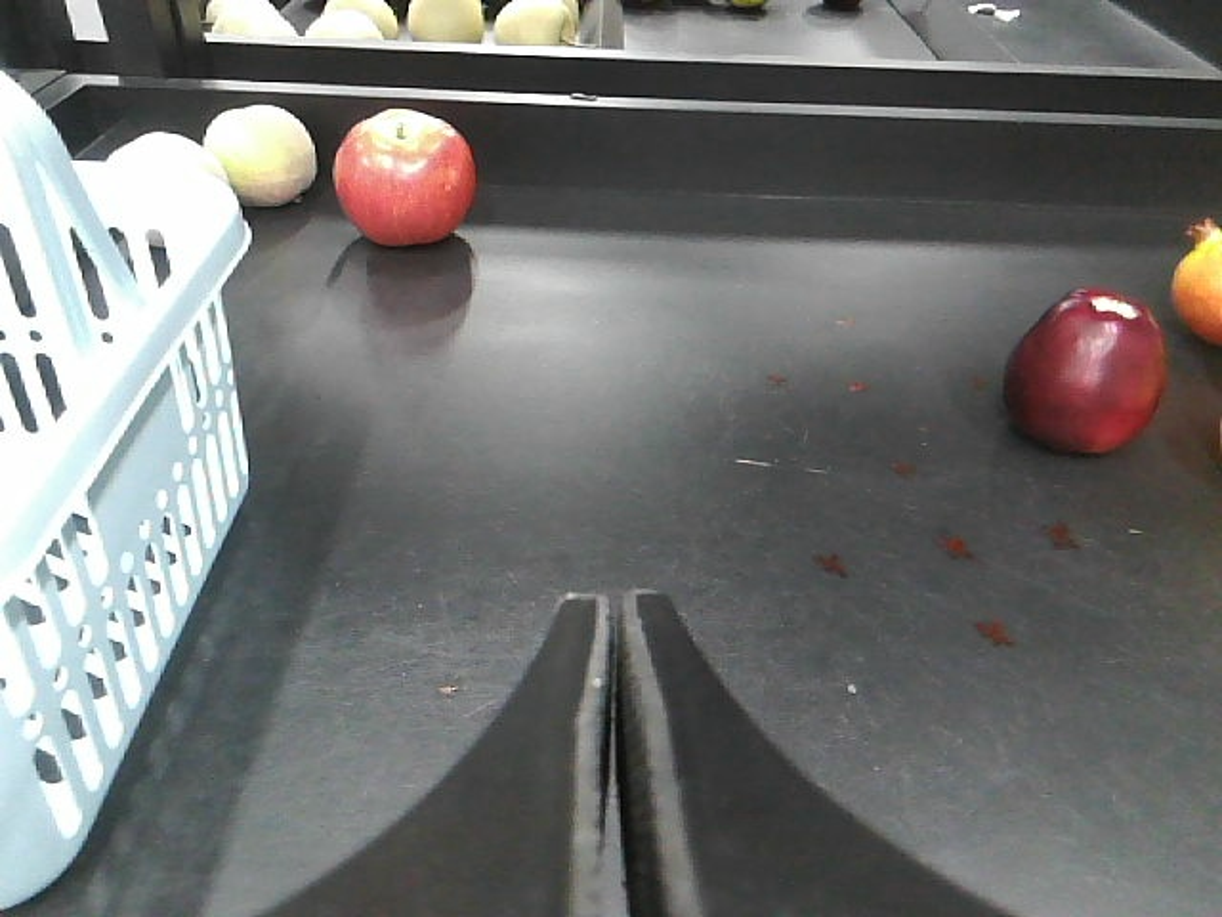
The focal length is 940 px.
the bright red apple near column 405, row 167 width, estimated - 10.0 centimeters.
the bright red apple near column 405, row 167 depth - 65.3 centimeters.
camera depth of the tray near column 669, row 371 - 58.4 centimeters.
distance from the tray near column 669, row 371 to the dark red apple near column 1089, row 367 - 23.1 centimeters.
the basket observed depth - 31.9 centimeters.
